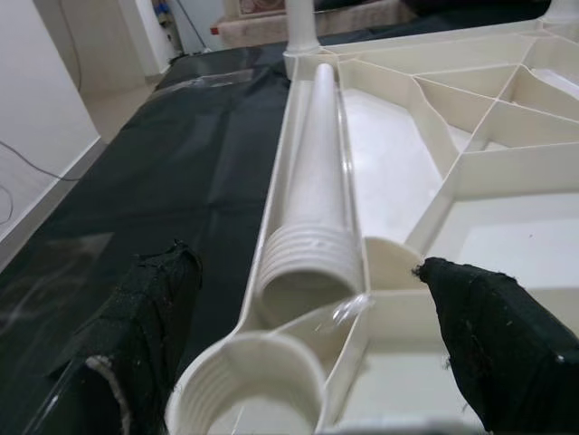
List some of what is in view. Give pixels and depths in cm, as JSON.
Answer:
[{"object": "empty threaded socket", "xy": [249, 389], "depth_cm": 14.4}]

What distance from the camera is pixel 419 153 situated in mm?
285

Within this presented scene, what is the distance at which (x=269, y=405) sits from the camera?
13.9 cm

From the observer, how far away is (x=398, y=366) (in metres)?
0.143

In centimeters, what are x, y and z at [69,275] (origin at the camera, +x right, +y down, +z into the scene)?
(-15.5, 3.8, 25.3)

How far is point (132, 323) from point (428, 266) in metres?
0.077

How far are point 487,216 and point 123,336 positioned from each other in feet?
0.696

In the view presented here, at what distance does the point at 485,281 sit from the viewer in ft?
0.250

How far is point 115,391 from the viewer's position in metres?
0.061

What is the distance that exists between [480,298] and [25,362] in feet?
0.742

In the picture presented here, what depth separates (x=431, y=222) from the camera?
206mm

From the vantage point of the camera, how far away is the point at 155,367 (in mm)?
71

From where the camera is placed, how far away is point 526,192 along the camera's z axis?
23.6cm

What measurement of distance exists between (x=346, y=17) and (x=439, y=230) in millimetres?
960

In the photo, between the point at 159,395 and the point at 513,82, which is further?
the point at 513,82

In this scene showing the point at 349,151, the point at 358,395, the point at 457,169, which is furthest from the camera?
the point at 349,151

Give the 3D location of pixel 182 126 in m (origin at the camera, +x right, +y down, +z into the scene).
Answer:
(-0.135, -0.113, 0.444)

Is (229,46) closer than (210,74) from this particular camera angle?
No
